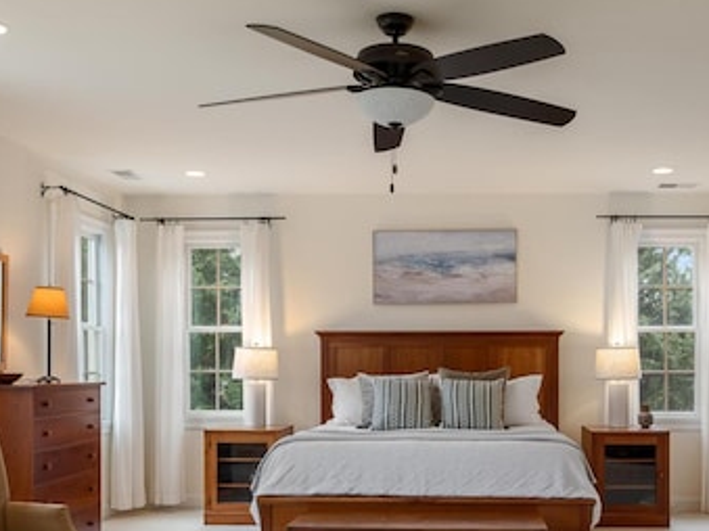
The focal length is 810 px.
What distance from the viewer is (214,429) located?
254 inches

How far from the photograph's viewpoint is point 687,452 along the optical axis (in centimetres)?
641

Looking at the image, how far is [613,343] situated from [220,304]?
3.40m

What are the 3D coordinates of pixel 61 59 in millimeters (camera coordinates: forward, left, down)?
(3961, 1340, -941)

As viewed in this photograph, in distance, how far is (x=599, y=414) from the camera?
6524mm

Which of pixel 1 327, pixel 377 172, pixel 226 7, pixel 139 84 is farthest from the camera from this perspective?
pixel 377 172

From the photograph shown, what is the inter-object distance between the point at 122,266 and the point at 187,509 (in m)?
2.09

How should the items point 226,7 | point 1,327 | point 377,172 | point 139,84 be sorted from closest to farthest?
point 226,7 → point 139,84 → point 1,327 → point 377,172

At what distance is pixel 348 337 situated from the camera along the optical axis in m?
6.74

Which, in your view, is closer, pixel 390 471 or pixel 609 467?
pixel 390 471

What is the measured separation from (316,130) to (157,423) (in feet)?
10.5

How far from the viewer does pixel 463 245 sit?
6838 millimetres

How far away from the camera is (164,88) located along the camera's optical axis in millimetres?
4332

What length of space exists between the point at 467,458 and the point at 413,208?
2.77 meters

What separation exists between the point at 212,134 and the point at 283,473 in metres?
2.14

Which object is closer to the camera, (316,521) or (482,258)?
(316,521)

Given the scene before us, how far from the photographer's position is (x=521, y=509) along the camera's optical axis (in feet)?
15.2

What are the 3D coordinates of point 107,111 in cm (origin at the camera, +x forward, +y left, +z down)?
(476, 137, -85)

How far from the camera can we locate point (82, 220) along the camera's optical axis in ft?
21.2

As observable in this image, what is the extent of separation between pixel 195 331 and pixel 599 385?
3511mm

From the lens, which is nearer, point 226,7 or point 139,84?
point 226,7

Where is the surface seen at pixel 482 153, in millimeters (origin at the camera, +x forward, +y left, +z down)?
(5534, -880, -760)

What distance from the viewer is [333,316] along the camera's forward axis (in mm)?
6951
